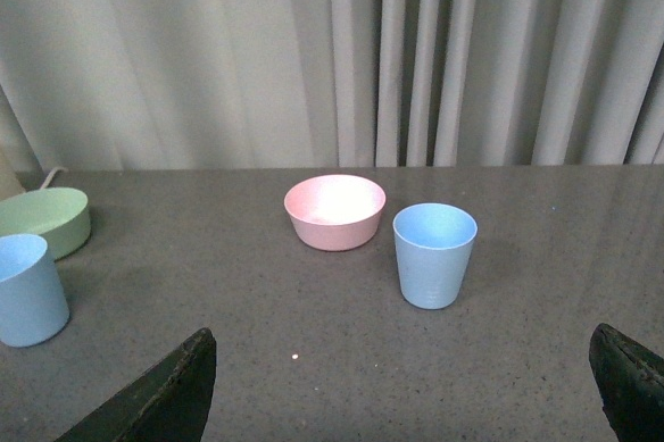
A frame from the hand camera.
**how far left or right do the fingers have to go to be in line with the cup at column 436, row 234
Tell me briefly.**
Estimate: 6.3 centimetres right.

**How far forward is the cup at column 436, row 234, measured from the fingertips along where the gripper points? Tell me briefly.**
Still 32.1 centimetres.

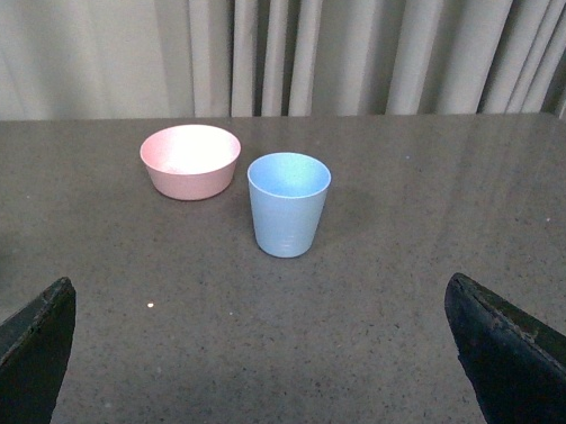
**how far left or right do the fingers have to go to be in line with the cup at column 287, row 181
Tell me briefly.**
Estimate: 5.7 centimetres right.

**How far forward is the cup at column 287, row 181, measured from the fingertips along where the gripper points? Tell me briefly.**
Still 32.2 centimetres.

